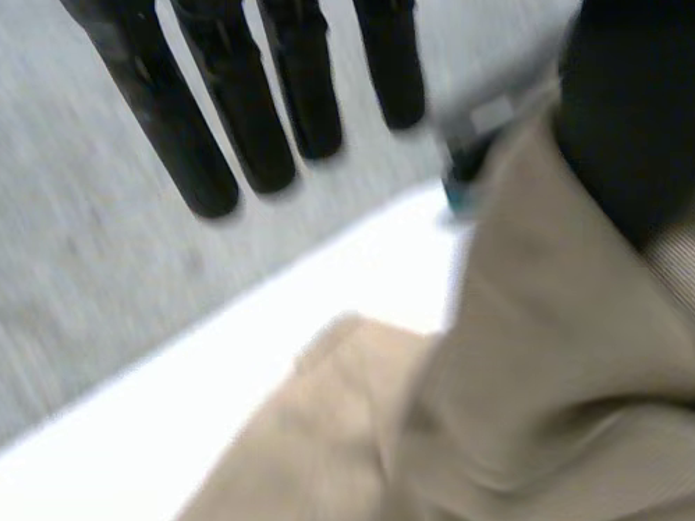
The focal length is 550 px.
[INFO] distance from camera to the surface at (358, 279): 59.7 centimetres
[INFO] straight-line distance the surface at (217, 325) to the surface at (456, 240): 29.2 centimetres
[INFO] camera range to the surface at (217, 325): 64.9 centimetres
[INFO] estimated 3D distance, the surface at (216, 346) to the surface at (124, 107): 29.0 centimetres
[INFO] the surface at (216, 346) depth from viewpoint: 58.0 centimetres
